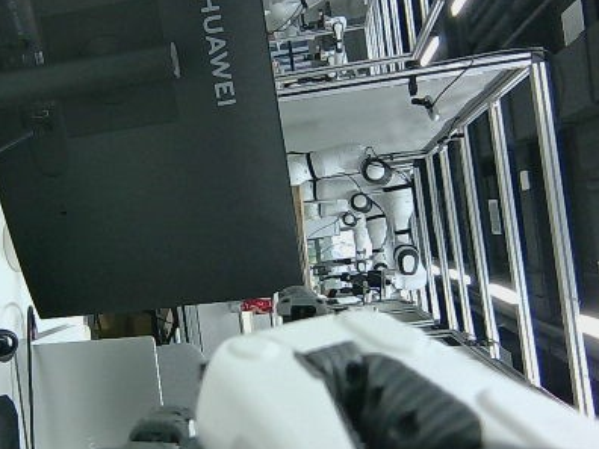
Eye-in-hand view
| range to pixel (144,257) | 768 millimeters |
| viewer distance to pixel (273,135) | 703 millimeters |
| camera depth of pixel (451,442) | 88 millimeters |
| pixel (161,271) distance from viewpoint | 773 millimeters |
| pixel (191,132) camera distance | 706 millimeters |
| pixel (94,265) distance to camera | 782 millimeters |
| camera depth of pixel (85,414) | 934 millimeters |
